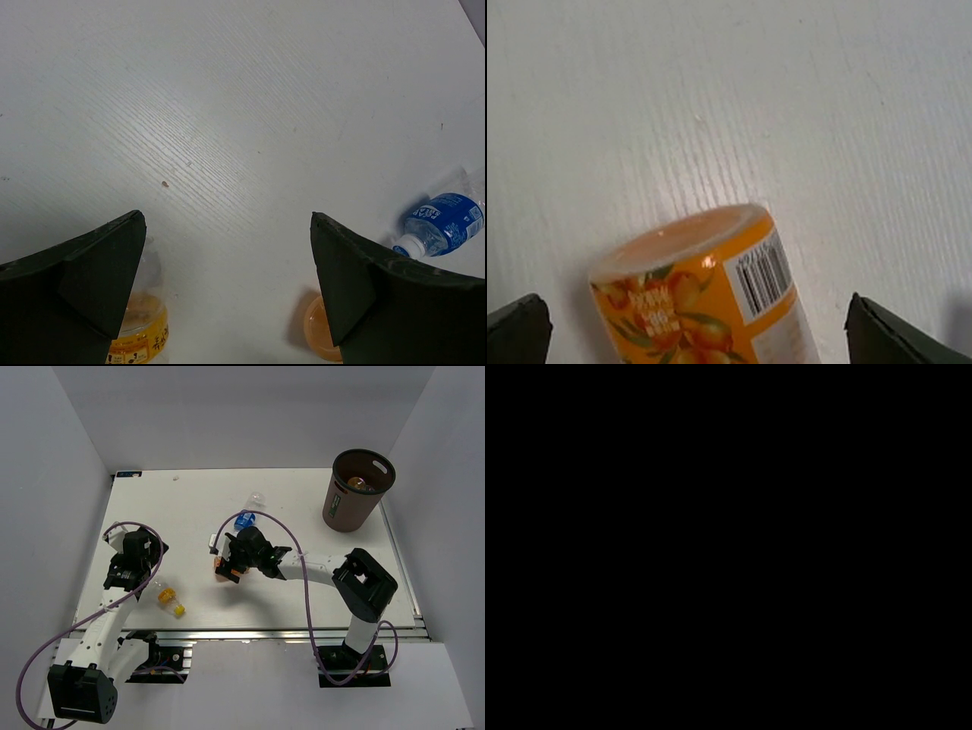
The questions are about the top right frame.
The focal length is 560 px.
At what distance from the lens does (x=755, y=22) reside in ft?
0.835

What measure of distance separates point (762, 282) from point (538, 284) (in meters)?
0.101

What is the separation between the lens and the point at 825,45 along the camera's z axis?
0.260 meters

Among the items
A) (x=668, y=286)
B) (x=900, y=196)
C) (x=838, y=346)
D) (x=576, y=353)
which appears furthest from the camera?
(x=900, y=196)

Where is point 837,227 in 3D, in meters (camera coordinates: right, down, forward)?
(0.047, 0.020, 0.243)

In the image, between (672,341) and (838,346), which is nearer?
(672,341)

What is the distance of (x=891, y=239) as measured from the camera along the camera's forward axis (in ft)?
0.811

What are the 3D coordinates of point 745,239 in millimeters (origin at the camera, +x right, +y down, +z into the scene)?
(4, 16, 154)

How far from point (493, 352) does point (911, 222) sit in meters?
0.192

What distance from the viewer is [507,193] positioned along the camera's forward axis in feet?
0.708

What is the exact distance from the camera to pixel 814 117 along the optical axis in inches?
9.90

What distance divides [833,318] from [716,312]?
0.335ft

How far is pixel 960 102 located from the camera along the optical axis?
27.0 centimetres

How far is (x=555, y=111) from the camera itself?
22.7 cm

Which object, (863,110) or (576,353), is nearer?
(576,353)

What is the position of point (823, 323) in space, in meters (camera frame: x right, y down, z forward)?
(0.040, 0.060, 0.232)

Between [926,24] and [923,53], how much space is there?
1.5cm

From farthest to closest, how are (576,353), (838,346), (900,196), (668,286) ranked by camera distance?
(900,196), (838,346), (576,353), (668,286)

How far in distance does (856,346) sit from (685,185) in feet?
0.371

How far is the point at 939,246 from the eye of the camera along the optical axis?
0.826 ft

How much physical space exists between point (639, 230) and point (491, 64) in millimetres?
88

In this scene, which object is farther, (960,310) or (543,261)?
(960,310)

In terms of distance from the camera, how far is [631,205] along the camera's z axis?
0.740ft
